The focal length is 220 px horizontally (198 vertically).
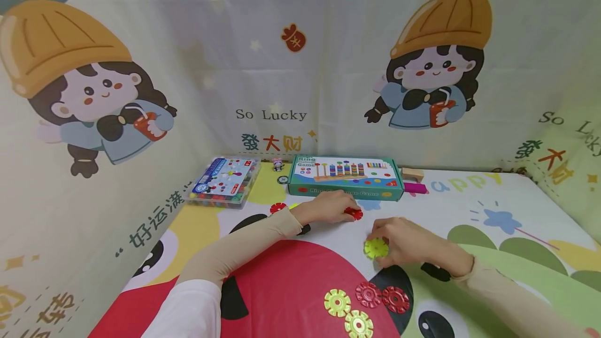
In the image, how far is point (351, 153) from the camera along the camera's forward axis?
2.255ft

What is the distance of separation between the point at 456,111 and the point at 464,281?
0.482 m

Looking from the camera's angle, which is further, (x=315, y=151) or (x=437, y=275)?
(x=315, y=151)

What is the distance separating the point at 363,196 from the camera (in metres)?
0.594

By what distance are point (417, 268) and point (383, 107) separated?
442 millimetres

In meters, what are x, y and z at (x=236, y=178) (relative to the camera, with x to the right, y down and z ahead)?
(-0.191, 0.032, 0.636)

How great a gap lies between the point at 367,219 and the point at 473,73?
0.482 meters

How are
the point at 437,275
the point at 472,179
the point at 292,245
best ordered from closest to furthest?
1. the point at 437,275
2. the point at 292,245
3. the point at 472,179

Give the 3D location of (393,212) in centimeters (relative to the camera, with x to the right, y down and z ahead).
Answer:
(24.1, 12.8, 56.8)

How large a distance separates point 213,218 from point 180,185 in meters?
0.260

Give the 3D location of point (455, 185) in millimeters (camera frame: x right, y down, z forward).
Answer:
(448, 54, 633)

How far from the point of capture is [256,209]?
1.924ft

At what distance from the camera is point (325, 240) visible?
0.511 meters

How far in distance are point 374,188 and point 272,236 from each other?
1.028 ft

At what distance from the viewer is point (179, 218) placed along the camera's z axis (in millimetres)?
577

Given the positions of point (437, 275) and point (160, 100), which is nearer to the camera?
point (437, 275)

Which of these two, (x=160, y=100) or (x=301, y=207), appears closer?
(x=301, y=207)

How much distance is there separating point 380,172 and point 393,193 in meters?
0.076

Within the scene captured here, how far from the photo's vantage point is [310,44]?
0.519 m

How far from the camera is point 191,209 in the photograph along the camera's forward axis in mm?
598

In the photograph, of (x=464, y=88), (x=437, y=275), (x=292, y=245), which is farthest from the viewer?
(x=464, y=88)

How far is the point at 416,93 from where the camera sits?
22.51 inches

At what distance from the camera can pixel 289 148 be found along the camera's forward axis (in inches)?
28.37
